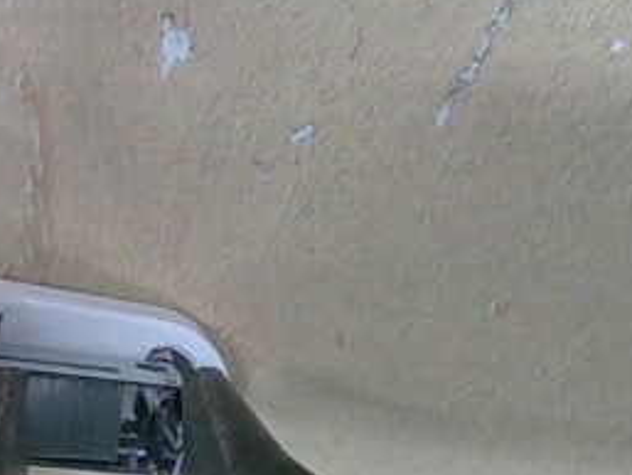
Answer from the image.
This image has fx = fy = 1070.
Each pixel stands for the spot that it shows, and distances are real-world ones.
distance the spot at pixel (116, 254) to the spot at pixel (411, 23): 2.3 inches
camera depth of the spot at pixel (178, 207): 6.5 inches
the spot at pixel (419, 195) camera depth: 6.3 inches
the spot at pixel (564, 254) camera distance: 6.3 inches
